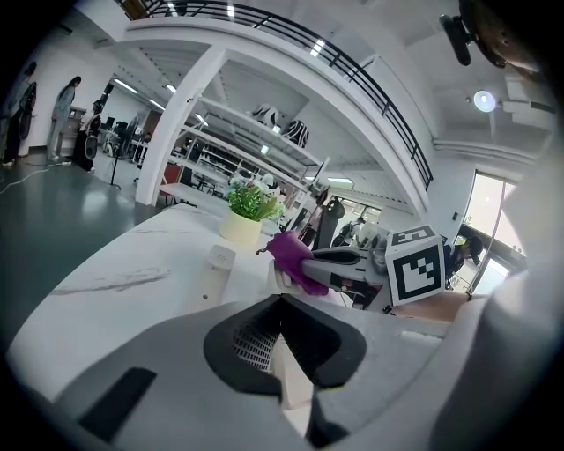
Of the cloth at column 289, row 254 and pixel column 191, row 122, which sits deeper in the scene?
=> Pixel column 191, row 122
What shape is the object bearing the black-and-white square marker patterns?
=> It is shaped like a cube.
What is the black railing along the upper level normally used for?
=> Keeping people from falling
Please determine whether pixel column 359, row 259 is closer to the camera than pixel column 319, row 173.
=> Yes
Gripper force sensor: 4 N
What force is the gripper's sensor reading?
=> The gripper's force sensor reads 4 N.
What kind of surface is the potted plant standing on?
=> A white tabletop
